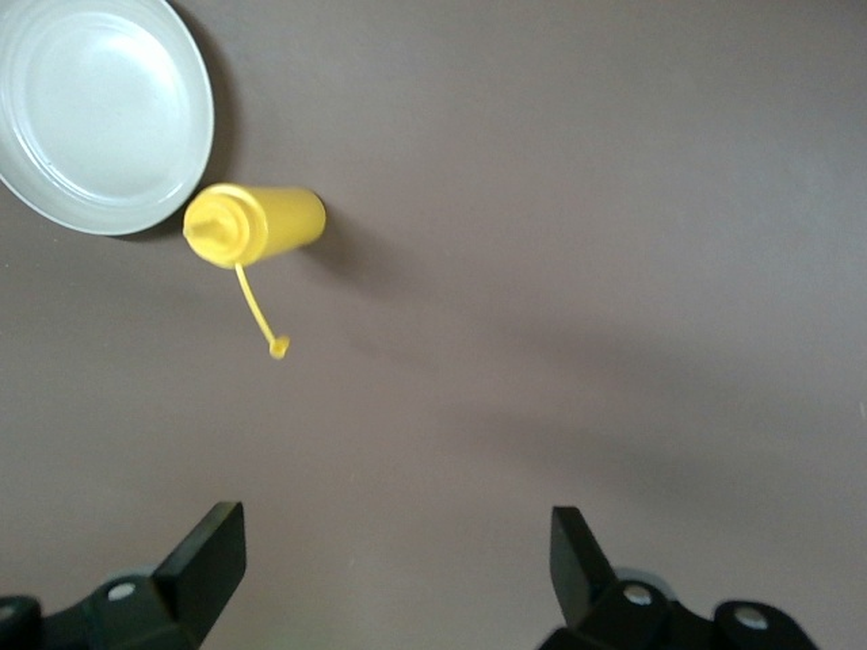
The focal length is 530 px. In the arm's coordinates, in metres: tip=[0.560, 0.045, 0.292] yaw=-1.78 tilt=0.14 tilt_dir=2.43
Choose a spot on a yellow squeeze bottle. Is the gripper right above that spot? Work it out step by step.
Yellow squeeze bottle: at (236, 224)
Spot straight below the gripper: (443, 316)
Offset right in the image ≈ -0.107 m
Offset up in the image ≈ 0.085 m
Image right, in the arm's axes = (cos(yaw), sin(yaw)) = (cos(-1.78), sin(-1.78)) = (-0.208, -0.978)
Image up, in the arm's axes = (-sin(yaw), cos(yaw)) = (0.978, -0.208)
Move = offset right * image right + offset up * image up = -0.107 * (-0.208, -0.978) + 0.085 * (0.978, -0.208) = (0.105, 0.087) m
Target = tip + move = (0.560, 0.045) + (0.105, 0.087) = (0.665, 0.132) m
Length of the move = sqrt(0.105^2 + 0.087^2) = 0.136 m
Lined up (within 0.02 m)? 0.136 >= 0.02, so no
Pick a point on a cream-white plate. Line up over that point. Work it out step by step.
Cream-white plate: at (106, 100)
Spot straight below the gripper: (443, 316)
Offset right in the image ≈ -0.270 m
Offset up in the image ≈ 0.177 m
Image right, in the arm's axes = (cos(yaw), sin(yaw)) = (cos(-1.78), sin(-1.78)) = (-0.208, -0.978)
Image up, in the arm's axes = (-sin(yaw), cos(yaw)) = (0.978, -0.208)
Move = offset right * image right + offset up * image up = -0.270 * (-0.208, -0.978) + 0.177 * (0.978, -0.208) = (0.229, 0.227) m
Target = tip + move = (0.560, 0.045) + (0.229, 0.227) = (0.789, 0.272) m
Length of the move = sqrt(0.229^2 + 0.227^2) = 0.322 m
Lined up to begin with (within 0.02 m)? 0.322 >= 0.02, so no
